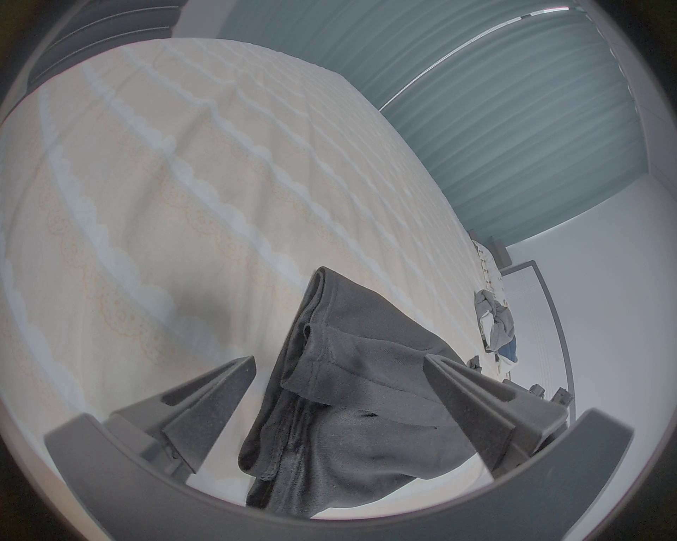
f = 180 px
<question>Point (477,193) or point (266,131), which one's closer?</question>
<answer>Point (266,131) is nearer.</answer>
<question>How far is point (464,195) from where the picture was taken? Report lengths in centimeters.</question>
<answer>The depth is 124.5 cm.</answer>
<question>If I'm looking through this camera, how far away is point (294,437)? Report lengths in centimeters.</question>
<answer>About 8.9 cm from the camera.</answer>
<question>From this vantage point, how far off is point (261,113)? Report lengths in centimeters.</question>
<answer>I'd say 17.9 cm.</answer>
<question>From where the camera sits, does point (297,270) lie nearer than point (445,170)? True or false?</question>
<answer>true</answer>
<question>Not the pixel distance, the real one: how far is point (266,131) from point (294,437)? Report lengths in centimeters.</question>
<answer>Best guess: 28.8 cm.</answer>
